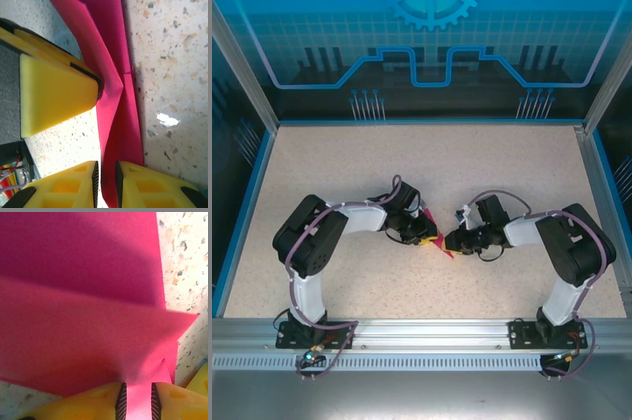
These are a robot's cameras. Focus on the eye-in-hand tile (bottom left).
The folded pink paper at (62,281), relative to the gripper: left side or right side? left
